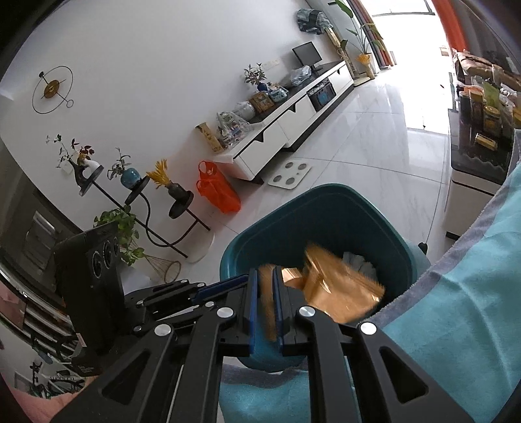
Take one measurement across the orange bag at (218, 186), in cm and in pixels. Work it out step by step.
True size ≈ 20.2 cm
Opposite edges: (205, 196), (227, 180)
Apparent size = sqrt((227 - 205)^2 + (196 - 180)^2) = 27 px
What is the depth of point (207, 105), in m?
1.402
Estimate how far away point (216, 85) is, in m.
1.368
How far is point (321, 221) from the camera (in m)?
0.278
